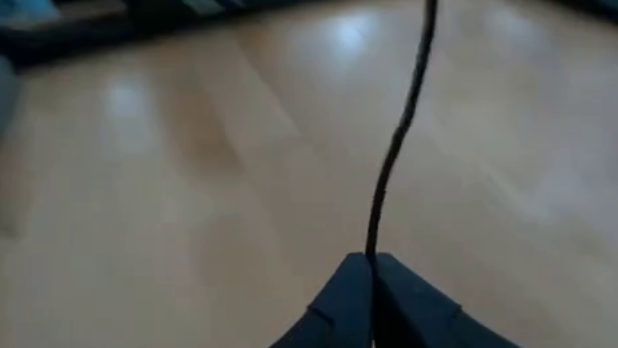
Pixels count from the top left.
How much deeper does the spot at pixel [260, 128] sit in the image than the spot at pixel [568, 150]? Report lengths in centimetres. 5.3 cm.
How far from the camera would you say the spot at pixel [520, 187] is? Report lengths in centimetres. 23.1 cm.
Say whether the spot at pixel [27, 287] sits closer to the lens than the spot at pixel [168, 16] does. Yes.
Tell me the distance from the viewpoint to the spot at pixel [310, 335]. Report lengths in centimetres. 6.4 cm.
